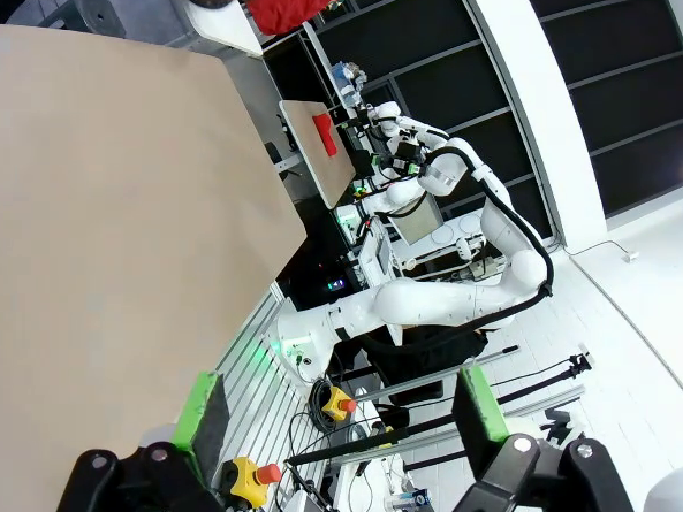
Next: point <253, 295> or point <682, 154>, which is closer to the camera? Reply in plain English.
Point <253, 295>, by the look of it.

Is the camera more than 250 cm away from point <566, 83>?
Yes.

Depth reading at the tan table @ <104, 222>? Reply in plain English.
49 cm.

